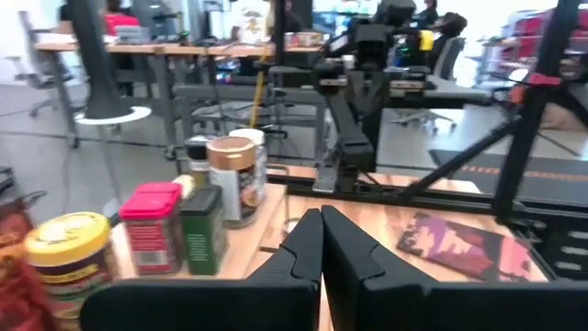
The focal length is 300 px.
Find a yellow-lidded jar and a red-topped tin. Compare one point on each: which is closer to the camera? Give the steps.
Yellow-lidded jar: pixel (68, 248), depth ~ 19.4 cm
Red-topped tin: pixel (152, 201), depth ~ 29.9 cm
Depths: 19.4 < 29.9
Closer: yellow-lidded jar
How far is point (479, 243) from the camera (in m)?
0.60
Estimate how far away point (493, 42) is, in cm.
457.8
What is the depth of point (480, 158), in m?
2.95
